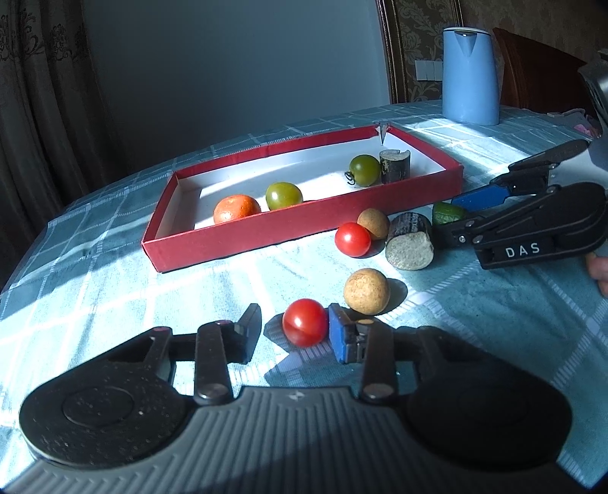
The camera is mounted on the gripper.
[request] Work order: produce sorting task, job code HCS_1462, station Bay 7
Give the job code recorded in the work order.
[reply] HCS_1462
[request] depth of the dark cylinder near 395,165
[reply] The camera's distance to the dark cylinder near 395,165 comes out to 28.2 cm.
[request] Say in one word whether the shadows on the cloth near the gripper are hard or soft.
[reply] Hard
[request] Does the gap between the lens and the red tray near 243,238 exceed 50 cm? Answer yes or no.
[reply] no
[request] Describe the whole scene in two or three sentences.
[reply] A black gripper holds a small red tomato above a table covered with a blue checked cloth. Behind it is a red-sided box with a white inside holding some produce, with more pieces lying in front of it and a second black gripper at the right. A blue kettle stands at the back, and dark curtains hang on the left.
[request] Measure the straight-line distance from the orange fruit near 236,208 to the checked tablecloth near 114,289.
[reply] The orange fruit near 236,208 and the checked tablecloth near 114,289 are 14.2 cm apart.
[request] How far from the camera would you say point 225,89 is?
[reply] Measured from the camera, point 225,89 is 102.0 cm away.
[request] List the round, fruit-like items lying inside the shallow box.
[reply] An orange fruit and two green tomatoes
